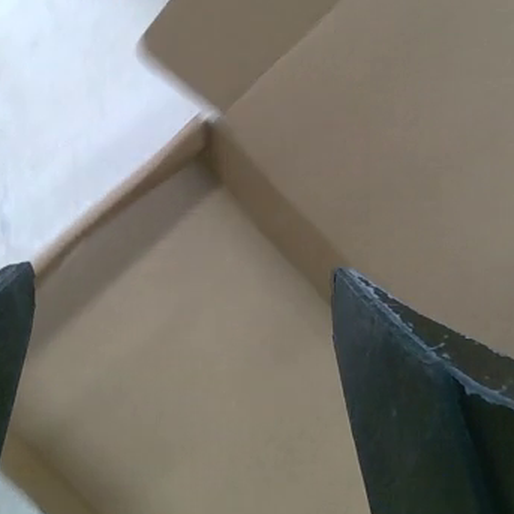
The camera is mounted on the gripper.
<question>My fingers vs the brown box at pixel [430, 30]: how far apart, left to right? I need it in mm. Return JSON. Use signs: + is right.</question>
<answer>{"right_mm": 95}</answer>
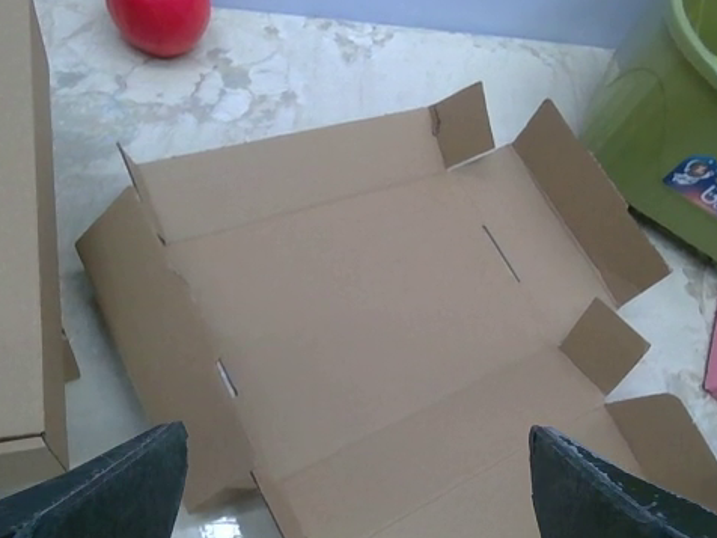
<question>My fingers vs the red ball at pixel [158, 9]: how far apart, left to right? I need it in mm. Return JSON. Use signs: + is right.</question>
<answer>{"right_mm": -159}</answer>
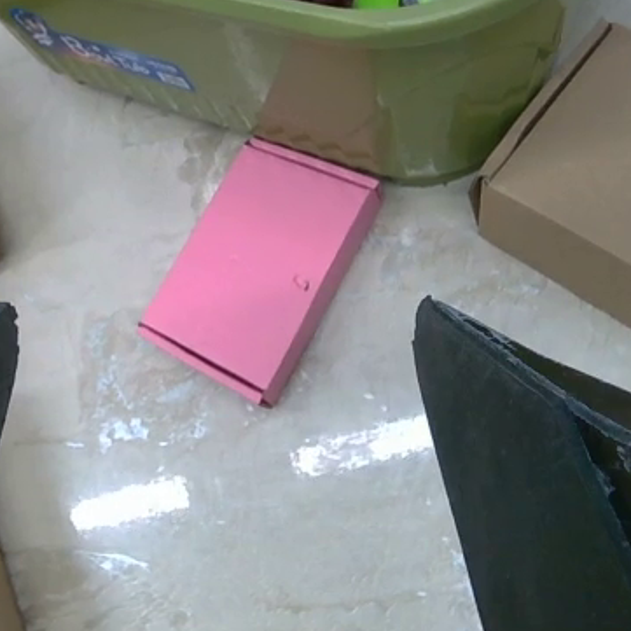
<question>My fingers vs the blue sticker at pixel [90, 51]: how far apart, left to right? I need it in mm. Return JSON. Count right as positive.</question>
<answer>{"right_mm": -72}</answer>
